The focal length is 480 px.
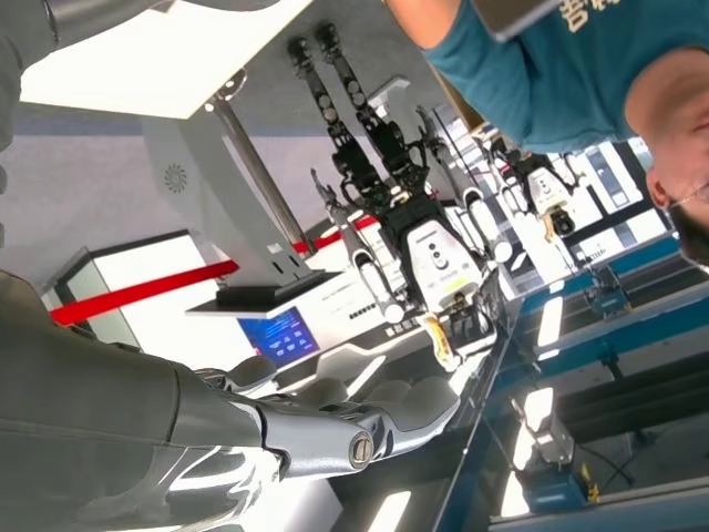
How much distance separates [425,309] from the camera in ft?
7.550

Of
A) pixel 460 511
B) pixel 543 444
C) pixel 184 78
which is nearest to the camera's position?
pixel 184 78

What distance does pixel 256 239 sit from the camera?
4.934 ft

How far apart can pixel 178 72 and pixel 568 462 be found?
2.272m

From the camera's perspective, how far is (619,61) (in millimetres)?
698

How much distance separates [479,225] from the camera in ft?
7.619

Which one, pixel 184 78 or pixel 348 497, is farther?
pixel 348 497

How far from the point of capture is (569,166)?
173.88 inches

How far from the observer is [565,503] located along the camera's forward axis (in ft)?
7.105

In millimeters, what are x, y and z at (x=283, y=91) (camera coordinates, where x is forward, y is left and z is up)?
(2668, 405, 979)

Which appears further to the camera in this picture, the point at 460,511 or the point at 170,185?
the point at 460,511

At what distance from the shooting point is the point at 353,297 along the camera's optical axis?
685.3 centimetres

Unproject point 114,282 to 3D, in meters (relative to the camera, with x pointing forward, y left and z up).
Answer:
(3.434, 1.782, -0.119)

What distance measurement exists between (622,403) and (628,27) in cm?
343.5

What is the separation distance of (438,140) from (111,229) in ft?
7.341

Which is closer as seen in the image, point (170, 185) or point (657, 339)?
point (170, 185)

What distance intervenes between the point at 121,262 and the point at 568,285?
442.3 centimetres

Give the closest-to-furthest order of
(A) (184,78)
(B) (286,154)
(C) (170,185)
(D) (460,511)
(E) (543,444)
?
1. (A) (184,78)
2. (C) (170,185)
3. (E) (543,444)
4. (D) (460,511)
5. (B) (286,154)

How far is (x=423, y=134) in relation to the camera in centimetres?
237.3

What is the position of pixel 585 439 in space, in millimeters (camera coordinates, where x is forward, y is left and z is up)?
(3470, -1643, -1240)

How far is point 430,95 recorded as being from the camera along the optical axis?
4.133 metres

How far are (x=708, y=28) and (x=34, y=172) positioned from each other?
230.3 centimetres

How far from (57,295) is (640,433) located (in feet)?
13.801
